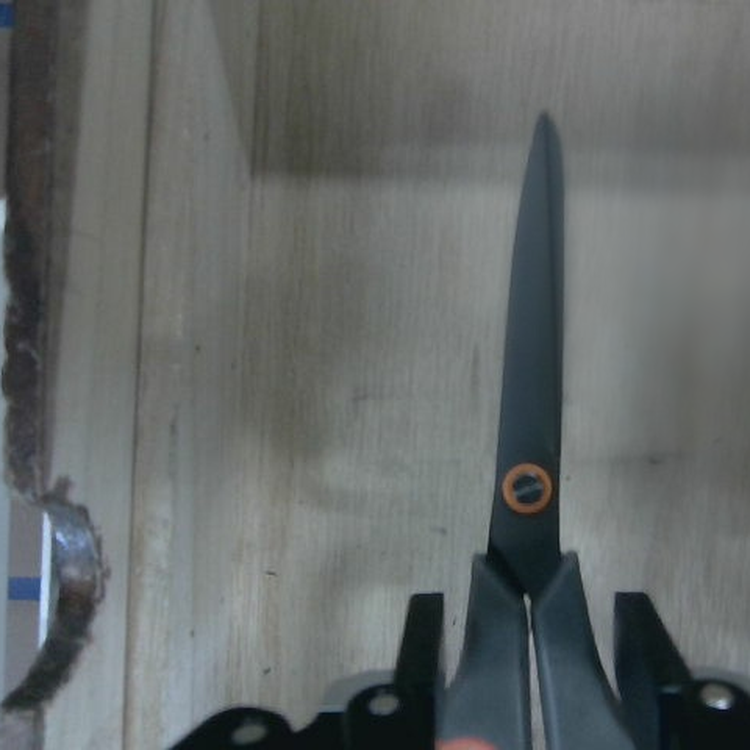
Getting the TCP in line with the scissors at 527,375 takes 0.1 centimetres to the left and 5.8 centimetres up.
